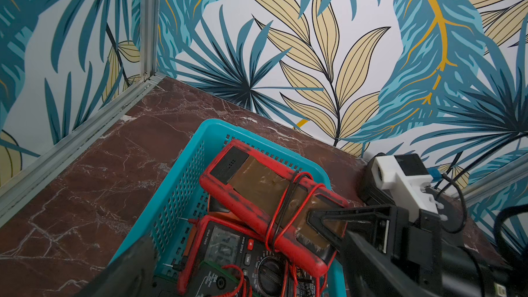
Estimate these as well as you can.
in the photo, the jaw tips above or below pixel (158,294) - Above
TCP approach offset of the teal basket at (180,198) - 16.3 centimeters
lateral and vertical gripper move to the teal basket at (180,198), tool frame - Left by 10.5 centimeters, down by 13.4 centimeters
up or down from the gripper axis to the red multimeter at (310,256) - Down
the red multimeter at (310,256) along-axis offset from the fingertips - 6.2 centimeters
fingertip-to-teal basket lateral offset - Left by 10.5 centimeters
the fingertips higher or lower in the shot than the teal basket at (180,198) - Lower
